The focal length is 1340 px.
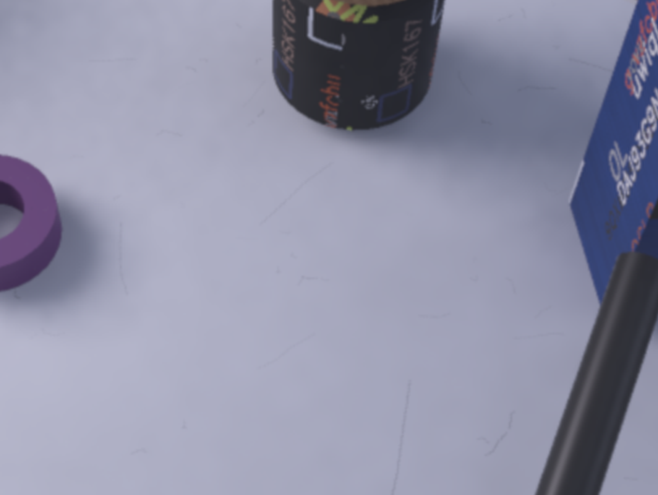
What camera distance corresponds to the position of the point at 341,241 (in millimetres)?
593

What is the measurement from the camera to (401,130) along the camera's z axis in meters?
0.627

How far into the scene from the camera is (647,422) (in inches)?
21.72

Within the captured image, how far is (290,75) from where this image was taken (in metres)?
0.607

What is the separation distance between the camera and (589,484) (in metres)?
0.475

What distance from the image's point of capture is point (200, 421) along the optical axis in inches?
21.42

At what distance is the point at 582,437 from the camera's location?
480 mm

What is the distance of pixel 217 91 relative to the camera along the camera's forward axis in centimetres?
63.4

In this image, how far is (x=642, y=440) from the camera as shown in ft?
1.796
